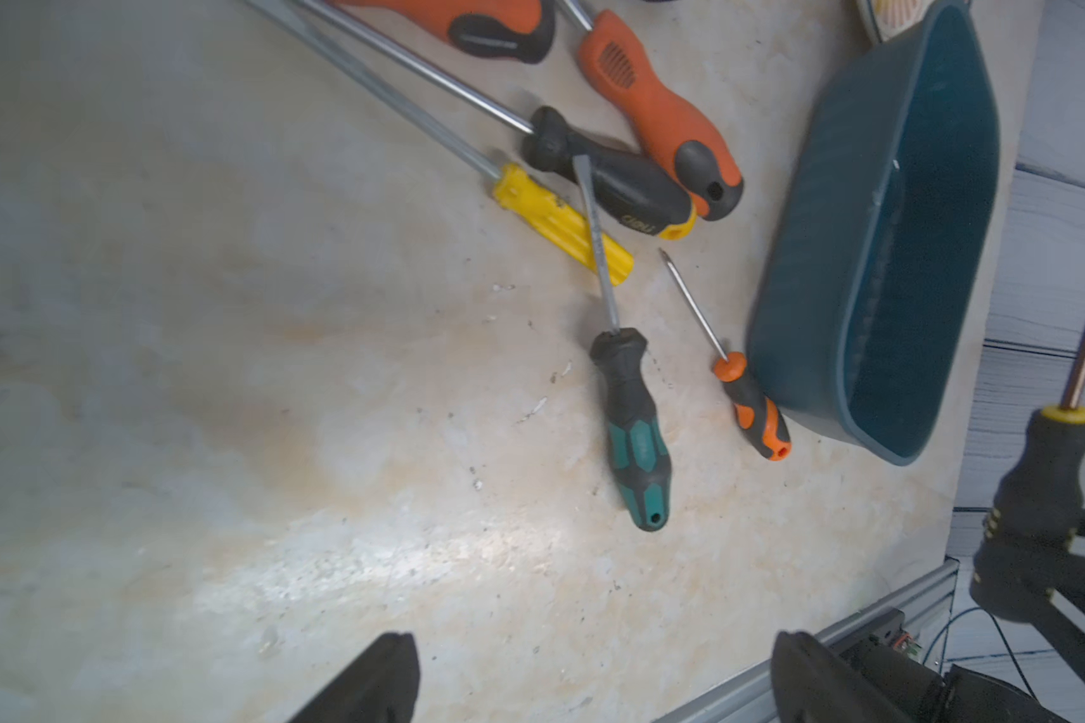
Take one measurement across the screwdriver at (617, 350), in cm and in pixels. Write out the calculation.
Real size: about 16.5 cm
Edge pixels: (578, 154), (654, 530)
Size in pixels = sqrt((654 - 578)^2 + (530 - 154)^2) = 384 px
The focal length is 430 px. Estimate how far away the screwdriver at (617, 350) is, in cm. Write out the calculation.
Distance from the camera = focal length * real size / size in pixels = 430 * 16.5 / 384 = 18.5 cm
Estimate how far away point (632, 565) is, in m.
0.24
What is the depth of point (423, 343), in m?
0.16
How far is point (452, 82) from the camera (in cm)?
15.3
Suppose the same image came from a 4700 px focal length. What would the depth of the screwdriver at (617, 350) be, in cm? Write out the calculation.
Distance from the camera = focal length * real size / size in pixels = 4700 * 16.5 / 384 = 202.0 cm
